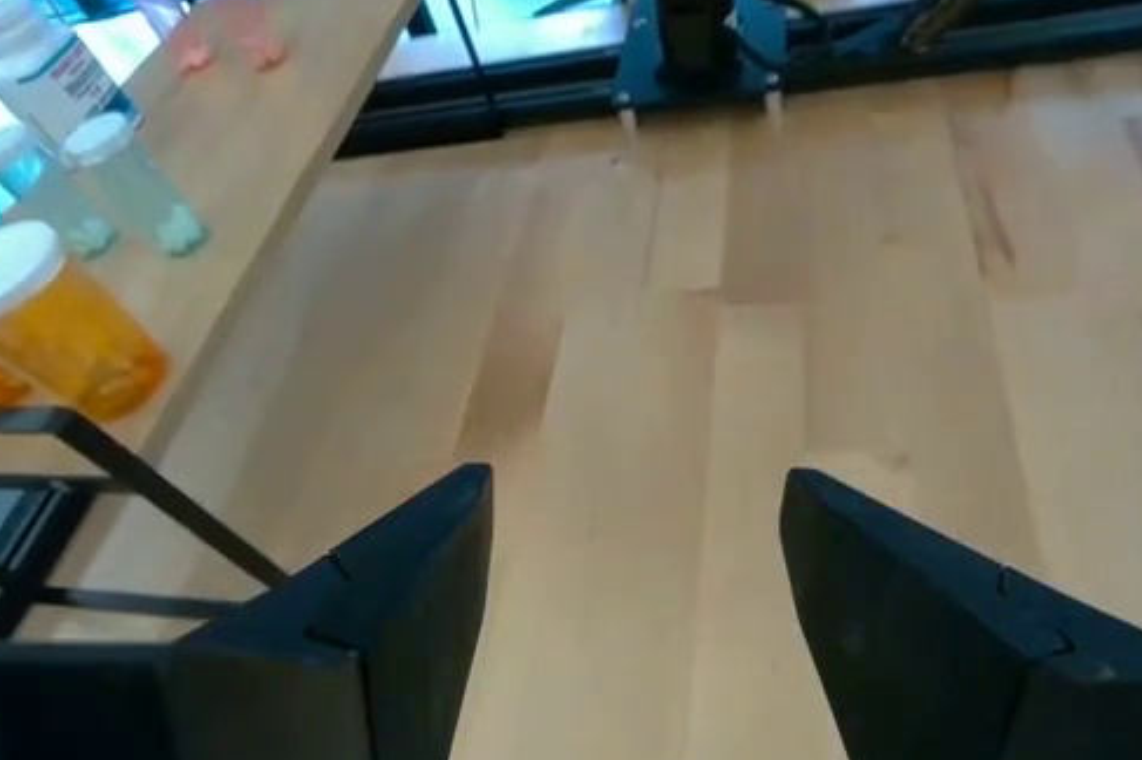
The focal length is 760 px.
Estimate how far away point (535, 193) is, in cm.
55.6
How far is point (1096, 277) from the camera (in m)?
0.393
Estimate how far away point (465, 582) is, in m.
0.085
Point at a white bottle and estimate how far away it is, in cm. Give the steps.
Pixel: (45, 76)
Opposite edges: (5, 102), (80, 42)
Span in the image = √((80 − 5)² + (102 − 42)²) = 96 px
Actual span ≈ 5.0 cm
Depth = focal length × actual span ÷ span in the image = 760 × 5.0 ÷ 96 = 39.6 cm
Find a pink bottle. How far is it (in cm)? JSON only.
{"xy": [240, 10], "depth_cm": 43.1}
